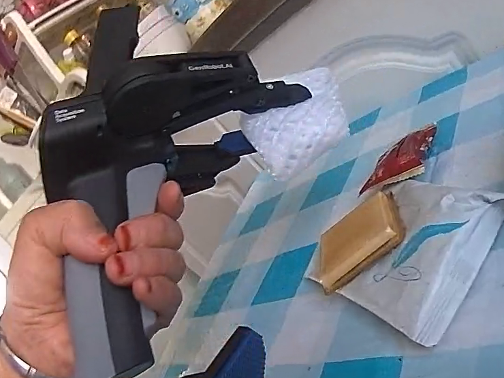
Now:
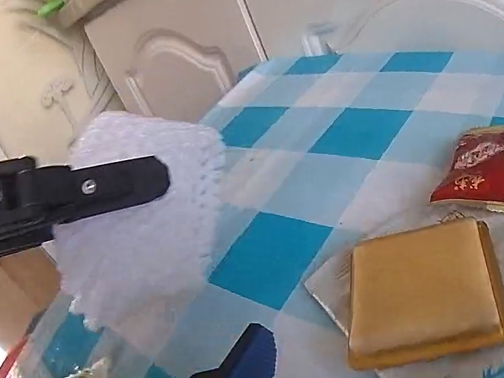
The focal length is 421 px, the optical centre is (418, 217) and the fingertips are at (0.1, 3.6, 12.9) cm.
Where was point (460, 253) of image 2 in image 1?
[370, 209]
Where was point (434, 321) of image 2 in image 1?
[360, 248]
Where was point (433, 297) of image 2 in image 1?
[357, 237]
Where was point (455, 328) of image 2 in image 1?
[373, 246]
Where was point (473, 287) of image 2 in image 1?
[377, 221]
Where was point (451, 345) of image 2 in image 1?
[374, 256]
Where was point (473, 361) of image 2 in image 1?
[387, 259]
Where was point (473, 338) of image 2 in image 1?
[384, 247]
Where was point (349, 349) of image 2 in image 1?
[324, 289]
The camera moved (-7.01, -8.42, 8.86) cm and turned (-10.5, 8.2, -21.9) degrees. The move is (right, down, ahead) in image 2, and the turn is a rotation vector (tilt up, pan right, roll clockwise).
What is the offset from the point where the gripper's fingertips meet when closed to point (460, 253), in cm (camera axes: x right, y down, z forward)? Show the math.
Same point in image 1: (370, 209)
Lens distortion: small
With the camera's turn undone = (370, 209) rotated by (10.5, -8.2, 21.9) degrees = (329, 101)
Parallax in y = 101 - 253 = -152 px
Pixels from centre = 101 - 217 = -116 px
Depth = (focal length · move down - pixels from centre · move ahead) / parallax = (421 · (-8.42) - (-116) · 8.86) / (-152) = (-3544.82 - (-1027.76)) / (-152) = -2517.06 / (-152) = 16.6 cm
Right of the camera = (x - centre x) · depth / focal length = (460 - 418) · 16.6 / 421 = 1.7 cm
Down from the camera = (y - centre y) · depth / focal length = (253 - 217) · 16.6 / 421 = 1.4 cm
From the fingertips = (right, down, depth) - fingertips = (1.7, 1.4, 16.6) - (0.1, 3.6, 12.9) = (1.6, -2.2, 3.7) cm
Would the fingertips close on that exact spot? no
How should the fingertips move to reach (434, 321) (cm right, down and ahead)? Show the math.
Same point in image 1: (360, 248)
Lens distortion: small
With the camera's turn undone = (360, 248) rotated by (10.5, -8.2, 21.9) degrees = (305, 135)
Parallax in y = 135 - 321 = -186 px
Pixels from centre = 135 - 217 = -82 px
Depth = (focal length · move down - pixels from centre · move ahead) / parallax = (421 · (-8.42) - (-82) · 8.86) / (-186) = (-3544.82 - (-726.52)) / (-186) = -2818.3 / (-186) = 15.2 cm
Right of the camera = (x - centre x) · depth / focal length = (434 - 418) · 15.2 / 421 = 0.6 cm
Down from the camera = (y - centre y) · depth / focal length = (321 - 217) · 15.2 / 421 = 3.8 cm
From the fingertips = (right, down, depth) - fingertips = (0.6, 3.8, 15.2) - (0.1, 3.6, 12.9) = (0.5, 0.2, 2.3) cm
Would the fingertips close on that exact spot? no
